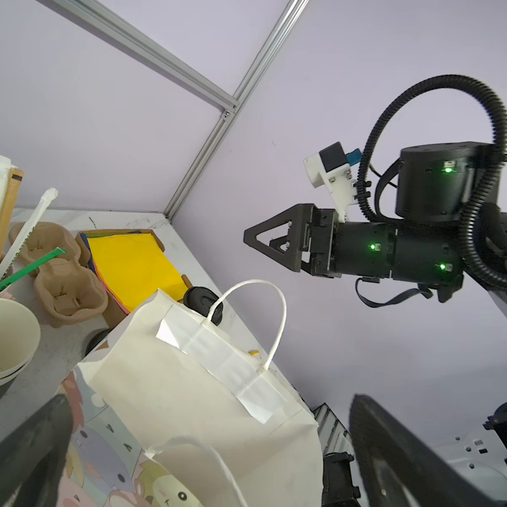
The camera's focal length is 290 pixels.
(1) I need the approach-axis distance from the fingertips to the bag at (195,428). [centimeters]
Solution: 14.8 cm
(2) Should the jaws be shifted right to match up with the bag? Answer yes or no.
Solution: No
(3) Tool frame: the bag's up/down offset from the tool axis (centimeters)?
Solution: Down: 24.0 cm
